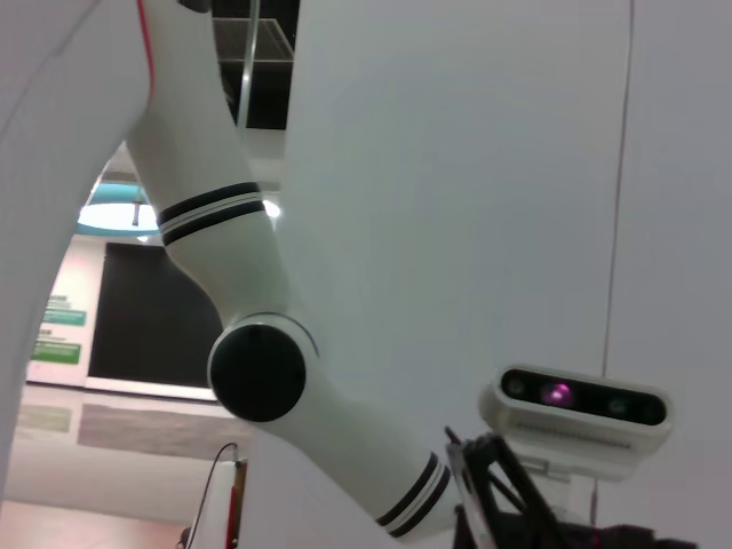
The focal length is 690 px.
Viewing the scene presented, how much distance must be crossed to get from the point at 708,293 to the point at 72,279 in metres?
4.64

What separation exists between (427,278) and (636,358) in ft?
0.81

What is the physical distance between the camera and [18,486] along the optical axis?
3093 millimetres

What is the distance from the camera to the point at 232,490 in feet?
5.93

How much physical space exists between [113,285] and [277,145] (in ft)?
4.69

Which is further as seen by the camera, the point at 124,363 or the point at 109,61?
the point at 124,363

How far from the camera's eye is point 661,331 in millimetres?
764

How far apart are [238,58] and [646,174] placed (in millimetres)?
3981

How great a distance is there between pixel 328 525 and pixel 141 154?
503 mm

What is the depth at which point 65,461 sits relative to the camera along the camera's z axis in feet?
11.10

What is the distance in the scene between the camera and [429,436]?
2.567 ft

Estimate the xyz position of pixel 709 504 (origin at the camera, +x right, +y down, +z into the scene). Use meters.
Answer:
(0.351, 0.239, 0.733)

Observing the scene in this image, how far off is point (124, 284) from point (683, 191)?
169.17 inches

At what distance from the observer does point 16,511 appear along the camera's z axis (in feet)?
9.34

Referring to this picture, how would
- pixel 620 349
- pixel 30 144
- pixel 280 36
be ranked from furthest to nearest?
pixel 280 36, pixel 620 349, pixel 30 144

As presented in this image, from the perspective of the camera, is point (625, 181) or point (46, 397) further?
point (46, 397)

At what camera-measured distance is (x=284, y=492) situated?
0.80 m

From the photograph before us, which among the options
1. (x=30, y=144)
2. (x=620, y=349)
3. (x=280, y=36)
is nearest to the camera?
(x=30, y=144)

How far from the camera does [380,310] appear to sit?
812mm

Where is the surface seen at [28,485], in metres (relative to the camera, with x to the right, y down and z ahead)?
(-1.540, 0.927, 3.112)

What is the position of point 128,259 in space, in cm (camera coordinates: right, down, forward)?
(-162.5, -12.1, 461.2)

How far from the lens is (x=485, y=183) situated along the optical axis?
0.82 meters

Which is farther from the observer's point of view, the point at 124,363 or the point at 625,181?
the point at 124,363
